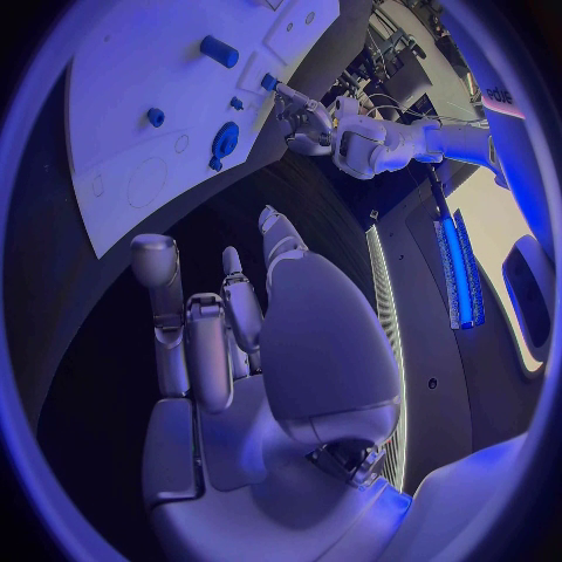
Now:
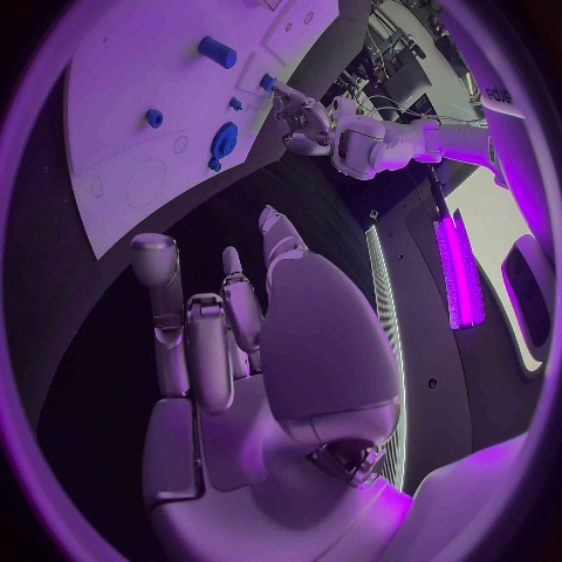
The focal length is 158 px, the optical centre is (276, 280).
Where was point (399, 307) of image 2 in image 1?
[399, 305]
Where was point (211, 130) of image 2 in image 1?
[212, 130]
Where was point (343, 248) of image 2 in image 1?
[344, 248]
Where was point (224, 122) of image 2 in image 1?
[225, 121]
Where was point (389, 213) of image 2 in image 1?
[389, 213]
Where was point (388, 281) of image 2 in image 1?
[388, 279]
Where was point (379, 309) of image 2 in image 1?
[380, 306]
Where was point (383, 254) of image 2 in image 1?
[383, 253]
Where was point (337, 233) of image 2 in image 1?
[338, 233]
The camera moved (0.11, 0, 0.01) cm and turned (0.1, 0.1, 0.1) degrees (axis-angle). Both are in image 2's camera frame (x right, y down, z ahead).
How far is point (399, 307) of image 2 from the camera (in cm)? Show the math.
Match in image 1: (399, 305)
Lens distortion: too large to triangulate
Estimated depth ~ 128.3 cm
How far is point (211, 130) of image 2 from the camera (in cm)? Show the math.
Match in image 1: (212, 130)
Lens distortion: too large to triangulate
Estimated depth ~ 19.4 cm
